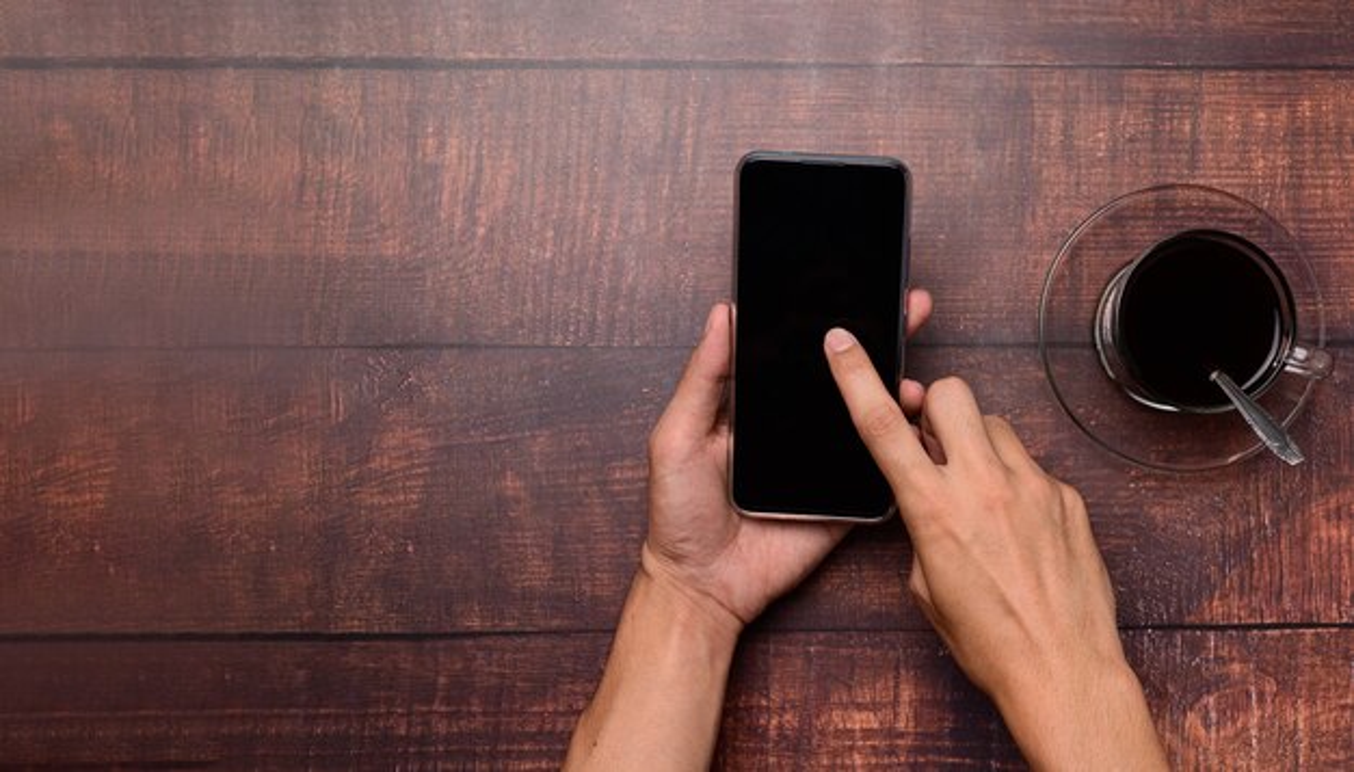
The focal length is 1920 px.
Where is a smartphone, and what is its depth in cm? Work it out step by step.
Location: (786, 321)
Opposite edges: (794, 515), (825, 156)
Size in pixels = √((825 - 794)² + (515 - 156)²) = 360 px
Physical size ≈ 15.9 cm
Depth = focal length · physical size / size in pixels = 1920 · 15.9 / 360 = 84.8 cm
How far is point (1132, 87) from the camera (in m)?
0.897
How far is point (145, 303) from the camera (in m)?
0.906
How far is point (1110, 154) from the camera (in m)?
0.897
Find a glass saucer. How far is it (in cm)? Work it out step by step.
Location: (1082, 303)
Opposite edges: (1149, 466), (1173, 184)
Size in pixels = √((1173 - 1149)² + (466 - 184)²) = 283 px
Physical size ≈ 13.0 cm
Depth = focal length · physical size / size in pixels = 1920 · 13.0 / 283 = 88.2 cm
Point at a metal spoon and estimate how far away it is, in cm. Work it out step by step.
Location: (1259, 420)
Opposite edges: (1214, 370), (1298, 463)
Size in pixels = √((1298 - 1214)² + (463 - 370)²) = 125 px
Physical size ≈ 5.6 cm
Depth = focal length · physical size / size in pixels = 1920 · 5.6 / 125 = 86.0 cm
